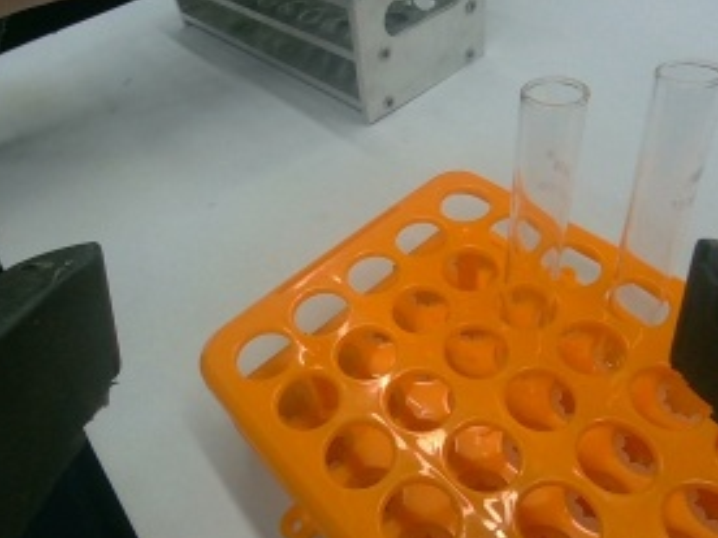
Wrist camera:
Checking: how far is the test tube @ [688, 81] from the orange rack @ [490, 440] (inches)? Roughly 3.8 in in a straight line.
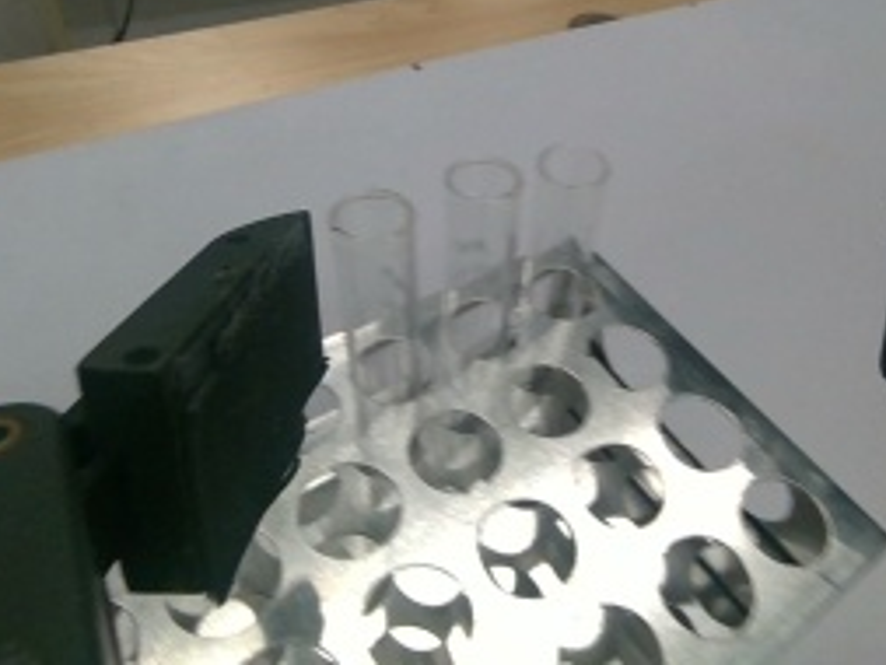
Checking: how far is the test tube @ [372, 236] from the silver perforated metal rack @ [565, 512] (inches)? Roughly 2.5 in in a straight line.
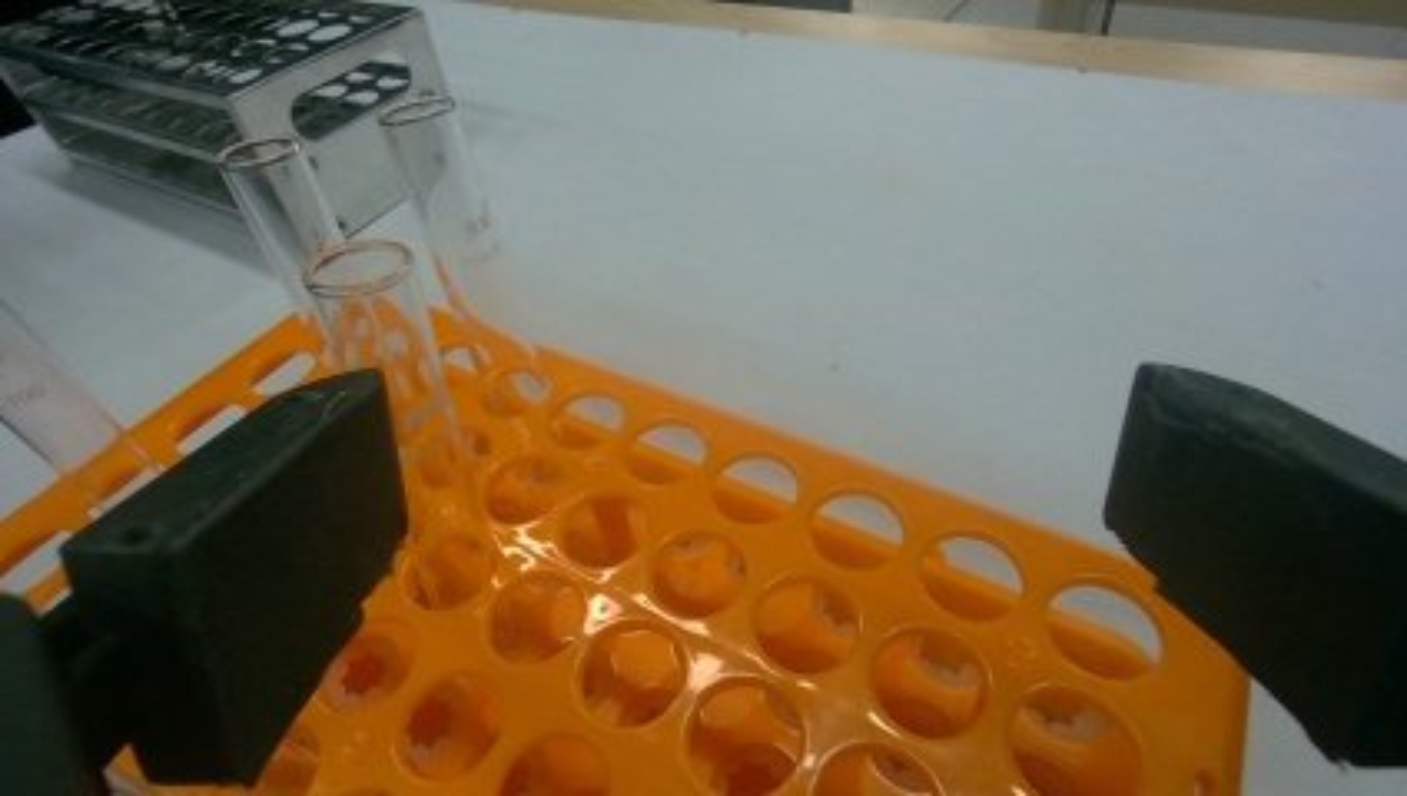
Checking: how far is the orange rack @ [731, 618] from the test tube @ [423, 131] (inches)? Roughly 4.2 in in a straight line.
